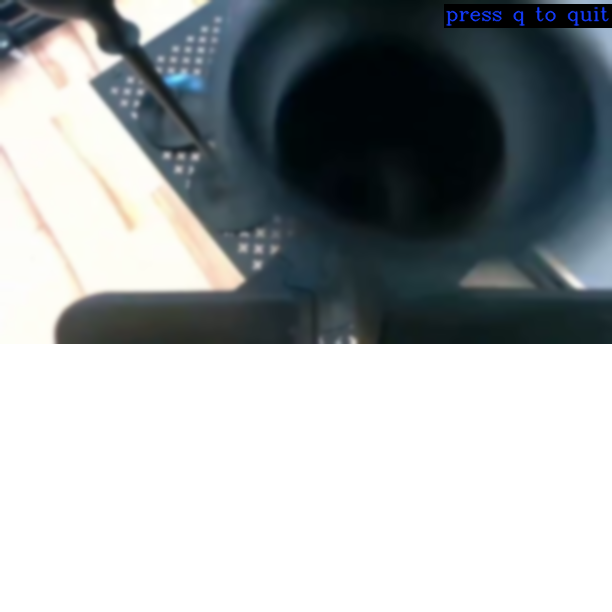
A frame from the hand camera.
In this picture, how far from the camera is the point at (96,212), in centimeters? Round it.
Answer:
The camera is 37 centimetres from the point at (96,212).
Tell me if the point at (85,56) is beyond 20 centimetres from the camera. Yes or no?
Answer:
Yes
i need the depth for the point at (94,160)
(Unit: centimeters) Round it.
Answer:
Somewhere near 39 centimetres.
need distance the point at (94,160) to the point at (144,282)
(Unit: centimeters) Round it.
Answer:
17 centimetres
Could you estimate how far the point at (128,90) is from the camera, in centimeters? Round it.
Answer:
It's roughly 26 centimetres from the lens.
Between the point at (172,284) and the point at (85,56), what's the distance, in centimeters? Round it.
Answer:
Somewhere around 34 centimetres.
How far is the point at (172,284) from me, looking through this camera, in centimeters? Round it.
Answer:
Roughly 34 centimetres.
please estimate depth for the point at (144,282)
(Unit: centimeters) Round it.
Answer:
I'd say 34 centimetres.
